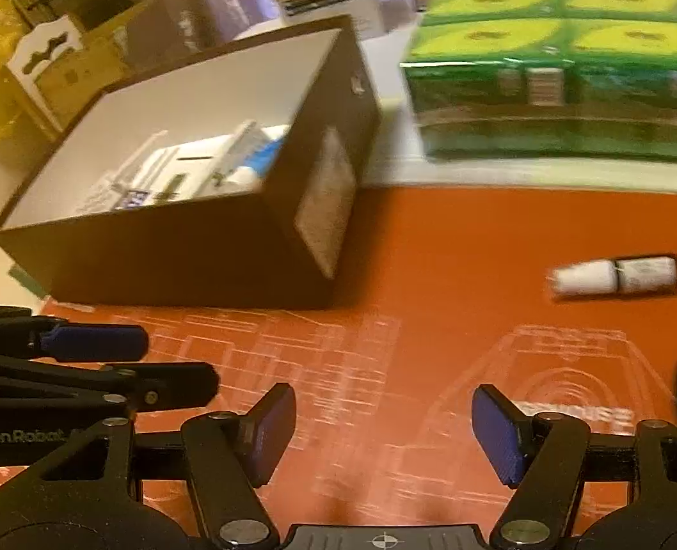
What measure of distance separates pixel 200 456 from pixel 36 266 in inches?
17.29

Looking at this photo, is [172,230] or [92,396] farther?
[172,230]

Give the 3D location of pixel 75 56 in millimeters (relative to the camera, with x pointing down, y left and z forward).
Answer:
(-603, 749, 1093)

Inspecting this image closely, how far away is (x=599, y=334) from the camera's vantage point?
10.38 inches

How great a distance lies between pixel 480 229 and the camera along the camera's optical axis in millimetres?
349

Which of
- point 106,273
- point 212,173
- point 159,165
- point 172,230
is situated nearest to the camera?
point 172,230

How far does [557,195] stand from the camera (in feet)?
1.130

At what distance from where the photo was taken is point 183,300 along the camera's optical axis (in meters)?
0.389

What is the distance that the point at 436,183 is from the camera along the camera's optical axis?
1.290ft

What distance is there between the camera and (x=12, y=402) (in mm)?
104

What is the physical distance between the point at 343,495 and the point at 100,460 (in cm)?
20.7

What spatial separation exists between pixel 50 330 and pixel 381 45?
55.0cm

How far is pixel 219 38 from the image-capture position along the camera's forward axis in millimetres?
1773

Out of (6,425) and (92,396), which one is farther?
(92,396)

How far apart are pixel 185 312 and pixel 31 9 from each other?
171.8cm

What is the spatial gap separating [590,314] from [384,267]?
0.153m

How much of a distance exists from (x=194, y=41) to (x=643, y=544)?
2137 millimetres

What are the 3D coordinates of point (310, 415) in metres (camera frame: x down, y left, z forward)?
(0.090, 0.019, 0.298)

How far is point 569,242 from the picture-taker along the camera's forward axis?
0.313 metres

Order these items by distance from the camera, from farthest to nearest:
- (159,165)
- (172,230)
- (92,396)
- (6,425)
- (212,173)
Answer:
(159,165)
(212,173)
(172,230)
(92,396)
(6,425)

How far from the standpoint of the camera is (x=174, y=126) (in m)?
0.556

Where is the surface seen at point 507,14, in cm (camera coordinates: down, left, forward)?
(-23.1, -14.3, 35.8)

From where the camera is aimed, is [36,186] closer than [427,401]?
No
